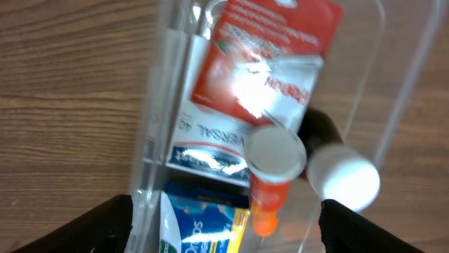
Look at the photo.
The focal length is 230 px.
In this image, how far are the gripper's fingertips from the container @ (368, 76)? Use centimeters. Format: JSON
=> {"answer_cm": 19.6}
